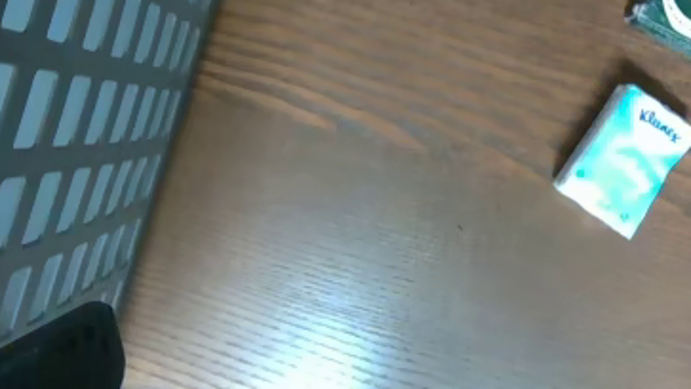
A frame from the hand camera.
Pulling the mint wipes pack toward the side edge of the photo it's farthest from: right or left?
Left.

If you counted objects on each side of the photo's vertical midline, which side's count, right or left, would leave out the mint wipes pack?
Left.

